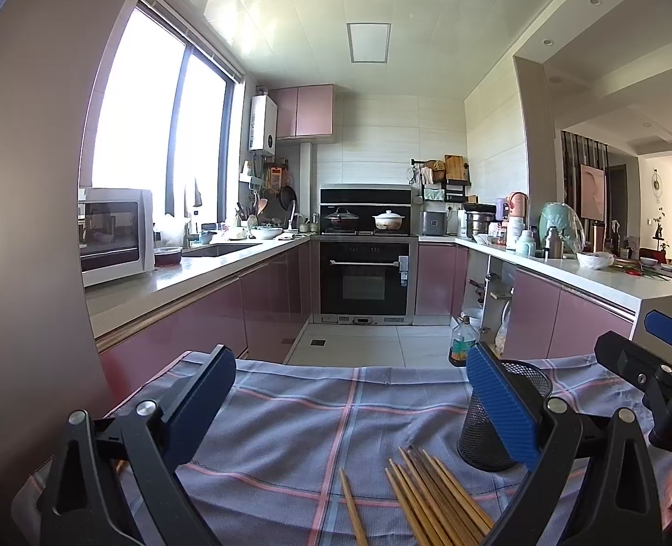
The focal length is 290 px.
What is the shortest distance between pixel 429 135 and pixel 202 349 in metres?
2.930

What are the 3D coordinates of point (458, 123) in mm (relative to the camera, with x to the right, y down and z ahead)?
(1324, -1632, 2647)

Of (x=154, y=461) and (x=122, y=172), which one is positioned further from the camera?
(x=122, y=172)

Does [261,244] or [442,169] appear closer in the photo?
[261,244]

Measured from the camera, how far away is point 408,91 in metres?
2.522

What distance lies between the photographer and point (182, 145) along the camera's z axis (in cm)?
161.7

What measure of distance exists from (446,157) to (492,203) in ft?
2.703

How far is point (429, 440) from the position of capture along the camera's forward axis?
280mm

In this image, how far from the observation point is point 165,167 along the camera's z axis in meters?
1.466

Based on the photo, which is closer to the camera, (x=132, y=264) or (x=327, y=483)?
(x=327, y=483)

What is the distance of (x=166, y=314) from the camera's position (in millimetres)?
620

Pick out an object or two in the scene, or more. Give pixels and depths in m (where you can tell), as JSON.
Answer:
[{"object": "black mesh cup", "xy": [482, 439]}, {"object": "blue plaid cloth", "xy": [302, 412], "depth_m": 0.340}]

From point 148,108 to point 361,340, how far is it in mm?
2246

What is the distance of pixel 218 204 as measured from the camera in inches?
89.47

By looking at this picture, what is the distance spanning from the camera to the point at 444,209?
280.0 centimetres

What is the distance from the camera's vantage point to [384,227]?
2573 millimetres

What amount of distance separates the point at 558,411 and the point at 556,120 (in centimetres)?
397.7

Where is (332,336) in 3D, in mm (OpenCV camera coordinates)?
(-35, 527, 2369)
